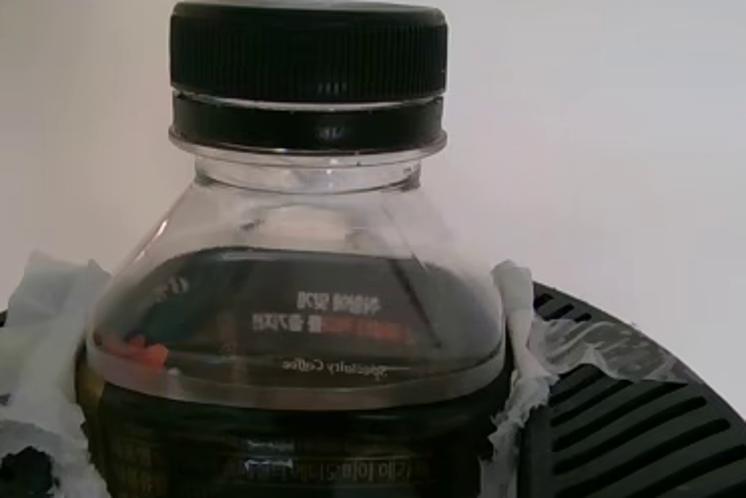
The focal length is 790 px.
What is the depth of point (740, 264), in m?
0.802
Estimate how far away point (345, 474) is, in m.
0.090
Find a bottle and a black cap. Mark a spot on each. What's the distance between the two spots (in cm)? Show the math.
Bottle: at (293, 372), depth ≈ 9.0 cm
Black cap: at (319, 61), depth ≈ 9.3 cm
Difference across the image ≈ 3.7 cm
Depth difference = 9.3 - 9.0 = 0.3 cm
Total distance = sqrt(difference across the image^2 + depth difference^2) = sqrt(3.7^2 + 0.3^2) = 3.7 cm
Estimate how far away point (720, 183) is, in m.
0.715
